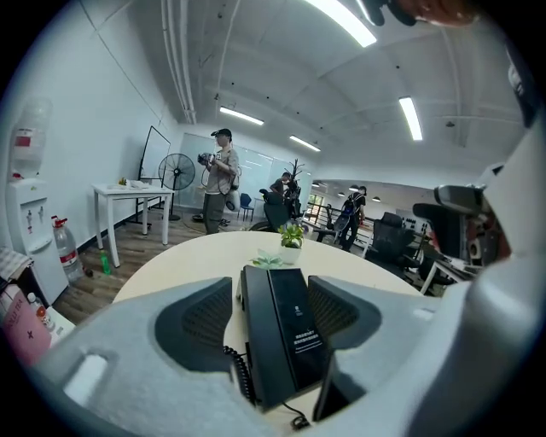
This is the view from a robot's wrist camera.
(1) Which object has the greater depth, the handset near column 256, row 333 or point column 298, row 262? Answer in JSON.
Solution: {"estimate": "point column 298, row 262"}
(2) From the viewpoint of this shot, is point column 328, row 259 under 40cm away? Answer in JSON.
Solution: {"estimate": false}
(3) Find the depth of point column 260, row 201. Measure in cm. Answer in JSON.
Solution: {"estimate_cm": 451.7}
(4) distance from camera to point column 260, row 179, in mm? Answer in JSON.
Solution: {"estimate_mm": 4700}
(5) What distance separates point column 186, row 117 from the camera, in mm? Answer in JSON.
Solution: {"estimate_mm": 2703}
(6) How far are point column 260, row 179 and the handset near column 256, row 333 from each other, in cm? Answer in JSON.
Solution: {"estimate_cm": 484.0}
